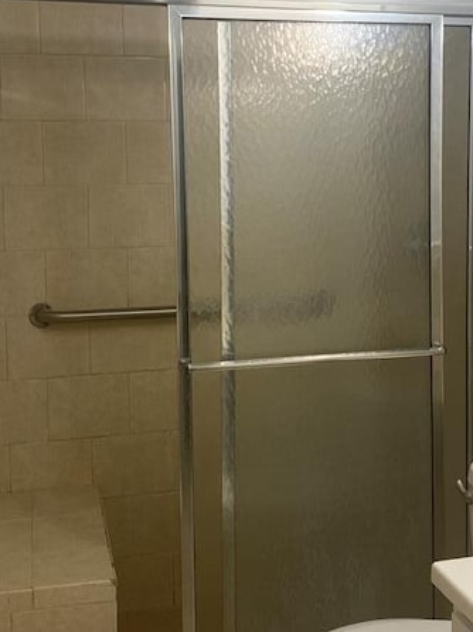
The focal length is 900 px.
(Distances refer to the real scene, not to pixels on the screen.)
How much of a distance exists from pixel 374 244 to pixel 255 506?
2.36 feet

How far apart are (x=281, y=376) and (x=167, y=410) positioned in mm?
1060

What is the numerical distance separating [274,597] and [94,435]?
106 cm

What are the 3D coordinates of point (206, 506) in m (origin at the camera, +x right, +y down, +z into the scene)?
(-0.07, 0.47, 2.28)

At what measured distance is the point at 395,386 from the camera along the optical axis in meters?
2.34

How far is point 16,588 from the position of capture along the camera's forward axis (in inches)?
92.9

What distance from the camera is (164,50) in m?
3.03

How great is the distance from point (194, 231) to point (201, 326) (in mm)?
230

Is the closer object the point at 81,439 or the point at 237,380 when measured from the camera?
the point at 237,380

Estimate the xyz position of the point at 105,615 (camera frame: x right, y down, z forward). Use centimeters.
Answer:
(-33, 75, 238)

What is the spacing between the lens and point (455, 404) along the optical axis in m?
2.40

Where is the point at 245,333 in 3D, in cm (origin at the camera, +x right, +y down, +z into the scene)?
(2, 4, 222)

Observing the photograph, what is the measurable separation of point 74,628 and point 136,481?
897mm

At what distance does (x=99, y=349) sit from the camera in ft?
10.3

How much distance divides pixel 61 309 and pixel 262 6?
1385mm

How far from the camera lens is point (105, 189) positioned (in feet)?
10.1

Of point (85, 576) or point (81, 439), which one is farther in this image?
point (81, 439)

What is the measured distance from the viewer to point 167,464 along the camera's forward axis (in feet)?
10.7

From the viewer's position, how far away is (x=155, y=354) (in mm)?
3199

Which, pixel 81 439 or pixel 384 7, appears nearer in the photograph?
pixel 384 7

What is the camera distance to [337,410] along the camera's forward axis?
2.31 metres
